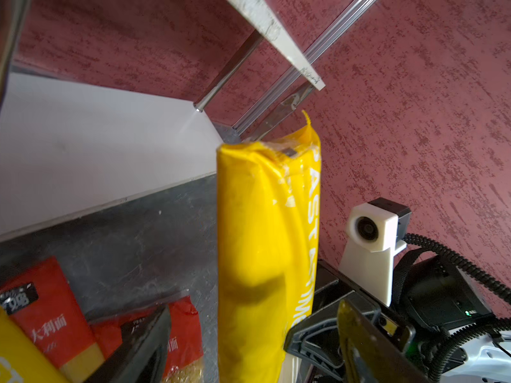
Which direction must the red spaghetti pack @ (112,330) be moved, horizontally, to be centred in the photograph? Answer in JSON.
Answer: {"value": "right"}
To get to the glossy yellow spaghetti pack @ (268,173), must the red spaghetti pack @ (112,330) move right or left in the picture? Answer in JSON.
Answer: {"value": "right"}
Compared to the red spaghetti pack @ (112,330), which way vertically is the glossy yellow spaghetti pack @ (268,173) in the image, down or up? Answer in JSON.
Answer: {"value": "up"}
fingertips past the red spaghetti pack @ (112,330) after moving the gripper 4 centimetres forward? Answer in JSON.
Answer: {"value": false}
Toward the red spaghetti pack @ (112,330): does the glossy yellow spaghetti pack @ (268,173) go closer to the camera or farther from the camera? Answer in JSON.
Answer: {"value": "farther"}
